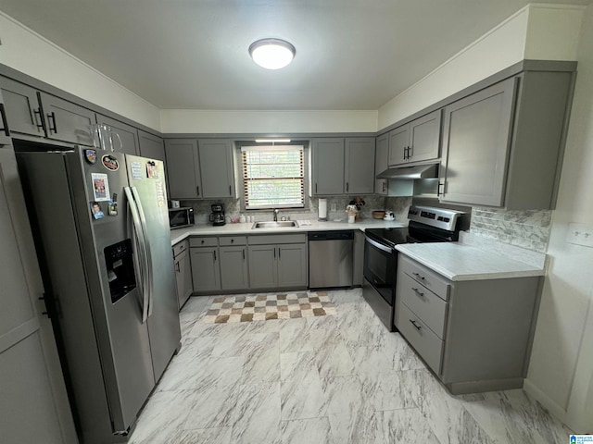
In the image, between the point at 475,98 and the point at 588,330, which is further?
the point at 475,98

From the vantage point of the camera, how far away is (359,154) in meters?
3.41

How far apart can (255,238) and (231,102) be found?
1.79 metres

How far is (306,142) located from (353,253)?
1876 millimetres

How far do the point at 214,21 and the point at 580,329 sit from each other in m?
2.96

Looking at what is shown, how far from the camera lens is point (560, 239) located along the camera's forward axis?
4.81 ft

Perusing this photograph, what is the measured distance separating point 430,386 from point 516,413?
1.64ft

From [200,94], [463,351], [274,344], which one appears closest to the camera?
[463,351]

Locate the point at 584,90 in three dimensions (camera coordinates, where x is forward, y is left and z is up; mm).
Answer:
(1355, -1704, 782)

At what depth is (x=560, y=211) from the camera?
1466 millimetres

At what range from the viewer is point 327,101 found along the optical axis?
3.01 metres

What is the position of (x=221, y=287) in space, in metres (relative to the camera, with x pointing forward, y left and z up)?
(3.17, 1.03, -0.90)

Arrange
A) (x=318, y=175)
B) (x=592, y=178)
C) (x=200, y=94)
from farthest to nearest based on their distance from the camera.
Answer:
(x=318, y=175) → (x=200, y=94) → (x=592, y=178)

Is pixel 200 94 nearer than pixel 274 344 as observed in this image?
No

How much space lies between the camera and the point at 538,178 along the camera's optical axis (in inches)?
58.4

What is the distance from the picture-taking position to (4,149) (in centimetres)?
101

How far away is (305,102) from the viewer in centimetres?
302

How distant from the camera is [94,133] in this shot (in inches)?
78.2

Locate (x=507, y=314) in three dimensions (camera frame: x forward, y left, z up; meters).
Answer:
(1.61, -1.48, -0.65)

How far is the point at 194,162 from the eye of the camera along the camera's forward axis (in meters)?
3.25

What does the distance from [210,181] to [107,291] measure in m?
2.25

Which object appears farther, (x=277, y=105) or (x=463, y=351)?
(x=277, y=105)

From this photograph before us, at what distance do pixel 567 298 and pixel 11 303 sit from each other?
3003 mm
